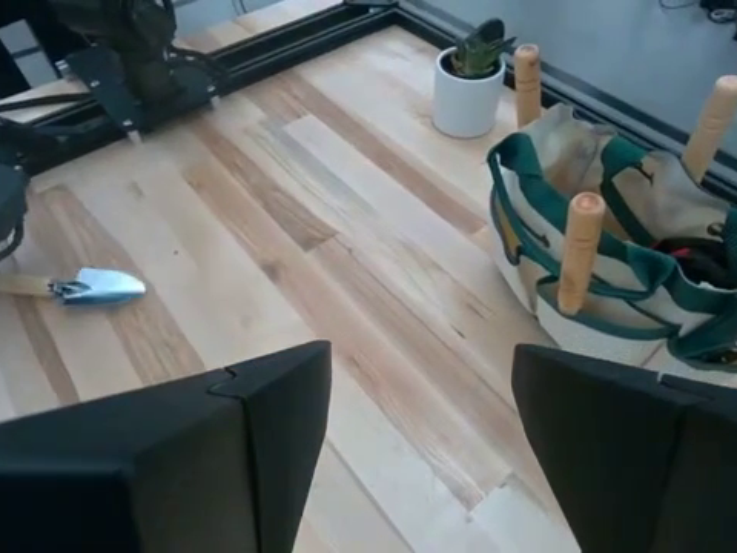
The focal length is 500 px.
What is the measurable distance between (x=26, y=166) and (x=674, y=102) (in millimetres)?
2326

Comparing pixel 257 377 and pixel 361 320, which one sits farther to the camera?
pixel 361 320

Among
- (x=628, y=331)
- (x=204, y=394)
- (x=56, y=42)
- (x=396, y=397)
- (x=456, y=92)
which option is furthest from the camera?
(x=56, y=42)

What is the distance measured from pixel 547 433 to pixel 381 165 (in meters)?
0.495

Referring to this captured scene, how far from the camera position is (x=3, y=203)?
0.383m

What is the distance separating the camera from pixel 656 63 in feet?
7.403

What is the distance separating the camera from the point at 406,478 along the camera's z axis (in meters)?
0.350

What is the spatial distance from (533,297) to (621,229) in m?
0.085

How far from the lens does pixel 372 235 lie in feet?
1.625

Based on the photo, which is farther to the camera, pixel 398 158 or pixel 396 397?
pixel 398 158

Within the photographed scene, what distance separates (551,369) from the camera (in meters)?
0.089

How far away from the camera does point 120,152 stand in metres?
0.592

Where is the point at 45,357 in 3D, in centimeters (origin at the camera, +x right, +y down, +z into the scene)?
(-27.1, 6.8, 42.2)

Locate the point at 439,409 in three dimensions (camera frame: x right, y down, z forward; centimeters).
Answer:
(5.5, 10.2, 38.1)

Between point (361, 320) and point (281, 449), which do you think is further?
point (361, 320)

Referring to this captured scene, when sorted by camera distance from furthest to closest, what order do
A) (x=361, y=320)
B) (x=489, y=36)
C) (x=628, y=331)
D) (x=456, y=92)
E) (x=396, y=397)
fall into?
(x=489, y=36) → (x=456, y=92) → (x=361, y=320) → (x=396, y=397) → (x=628, y=331)

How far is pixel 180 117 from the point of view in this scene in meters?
0.631

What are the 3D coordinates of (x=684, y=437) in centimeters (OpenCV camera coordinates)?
(3.9, 2.0, 6.0)

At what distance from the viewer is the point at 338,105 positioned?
2.088ft

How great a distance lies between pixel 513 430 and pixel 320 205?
11.48 inches

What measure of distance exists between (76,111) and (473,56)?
18.86 inches

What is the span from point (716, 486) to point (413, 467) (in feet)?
1.046

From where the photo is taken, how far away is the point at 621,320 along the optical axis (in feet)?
1.011
